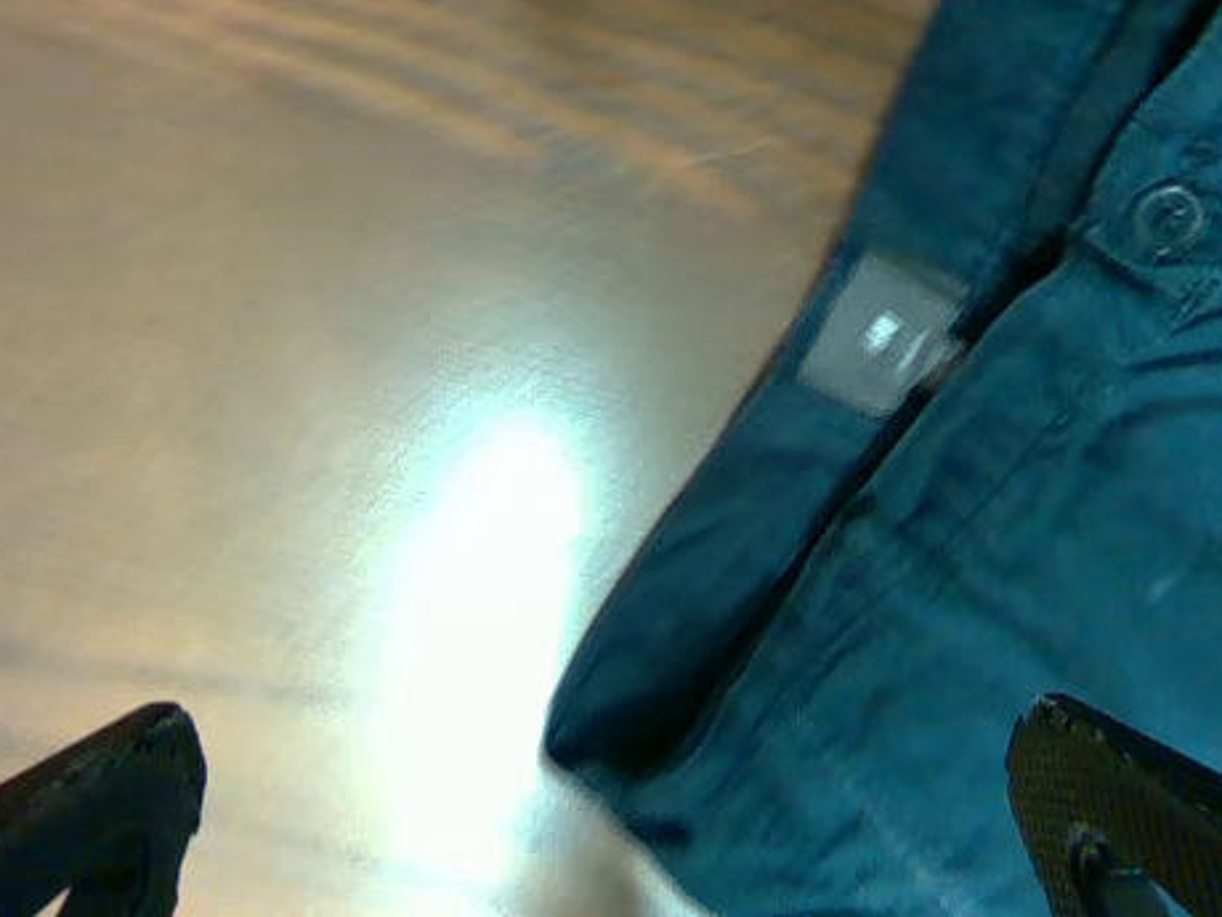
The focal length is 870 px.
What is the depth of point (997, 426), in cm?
24.1
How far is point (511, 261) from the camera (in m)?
0.24
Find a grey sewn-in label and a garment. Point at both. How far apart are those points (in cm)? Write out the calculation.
Grey sewn-in label: pixel (885, 344), depth ≈ 23.8 cm
Garment: pixel (1127, 527), depth ≈ 25.2 cm
Difference in the image plane ≈ 9.2 cm
Depth difference = 25.2 - 23.8 = 1.4 cm
Straight-line distance = sqrt(difference in the image plane^2 + depth difference^2) = sqrt(9.2^2 + 1.4^2) = 9.3 cm
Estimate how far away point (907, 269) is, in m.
0.23
